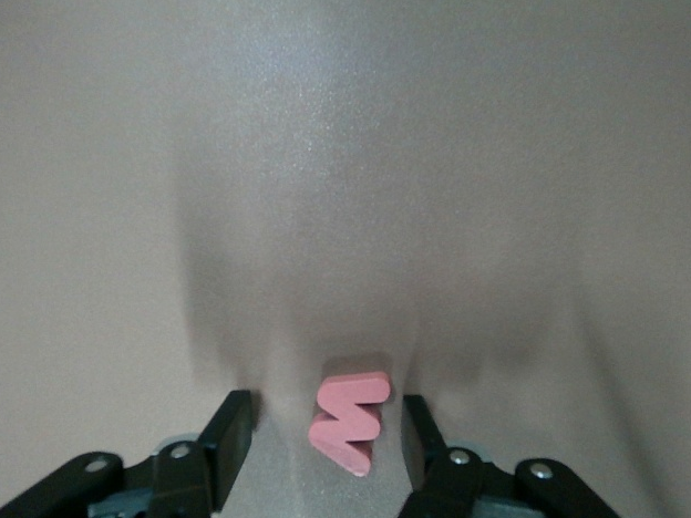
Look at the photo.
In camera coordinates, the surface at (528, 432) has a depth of 14.6cm.
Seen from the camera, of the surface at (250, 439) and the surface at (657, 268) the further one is the surface at (250, 439).
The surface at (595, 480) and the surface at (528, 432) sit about 2.8cm from each other.
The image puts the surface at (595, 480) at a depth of 14.5cm.
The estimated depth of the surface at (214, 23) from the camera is 15.1cm.
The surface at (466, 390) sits 14.8cm from the camera.
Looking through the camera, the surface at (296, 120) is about 14.9cm away.
